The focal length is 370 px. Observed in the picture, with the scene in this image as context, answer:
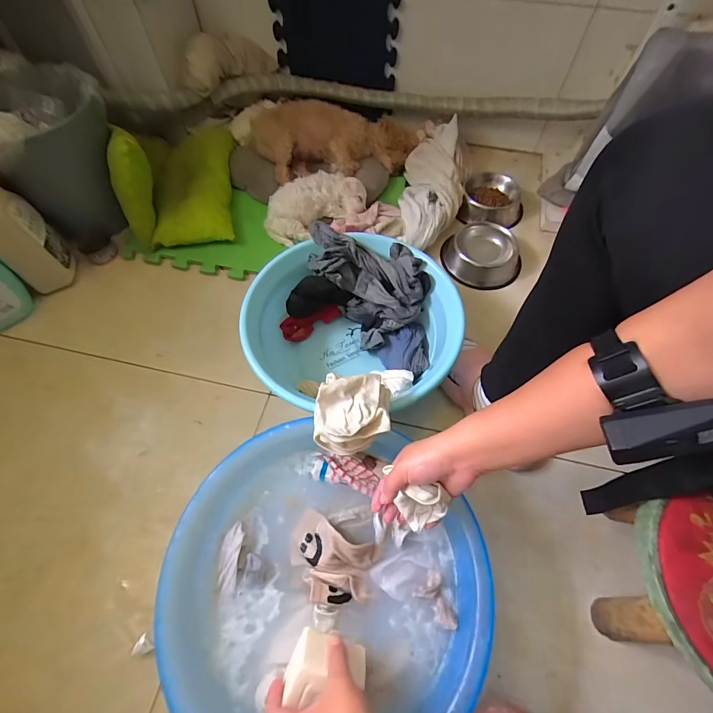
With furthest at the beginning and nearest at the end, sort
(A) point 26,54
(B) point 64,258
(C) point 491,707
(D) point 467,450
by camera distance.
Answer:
(A) point 26,54 > (B) point 64,258 > (C) point 491,707 > (D) point 467,450

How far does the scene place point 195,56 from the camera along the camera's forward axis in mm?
835

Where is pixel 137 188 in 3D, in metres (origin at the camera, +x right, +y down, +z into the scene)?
(-0.430, -0.330, 0.726)

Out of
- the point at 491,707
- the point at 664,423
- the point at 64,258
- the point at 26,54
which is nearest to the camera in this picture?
the point at 664,423

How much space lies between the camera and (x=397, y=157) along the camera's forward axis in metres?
0.916

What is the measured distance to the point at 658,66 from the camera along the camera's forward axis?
0.619 metres

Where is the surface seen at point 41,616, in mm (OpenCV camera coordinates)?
(-425, 351, 498)

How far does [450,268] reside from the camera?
80.2 centimetres

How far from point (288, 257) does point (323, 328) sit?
0.153 m

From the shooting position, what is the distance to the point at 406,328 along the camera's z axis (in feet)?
2.218

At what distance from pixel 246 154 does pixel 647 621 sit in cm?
112.4

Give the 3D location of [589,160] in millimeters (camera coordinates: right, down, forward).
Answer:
(492, -412, 778)

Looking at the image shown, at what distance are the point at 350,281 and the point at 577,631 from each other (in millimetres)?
605

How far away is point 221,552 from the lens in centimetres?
45.9

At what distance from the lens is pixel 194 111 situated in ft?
3.061

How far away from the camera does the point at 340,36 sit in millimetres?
936

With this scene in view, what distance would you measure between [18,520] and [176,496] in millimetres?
233

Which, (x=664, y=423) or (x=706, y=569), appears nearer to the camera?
(x=664, y=423)

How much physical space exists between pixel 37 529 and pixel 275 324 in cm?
46.8

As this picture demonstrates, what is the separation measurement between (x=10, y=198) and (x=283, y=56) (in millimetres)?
712

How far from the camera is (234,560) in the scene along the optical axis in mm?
452

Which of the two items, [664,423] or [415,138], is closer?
[664,423]

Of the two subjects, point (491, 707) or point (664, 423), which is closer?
point (664, 423)
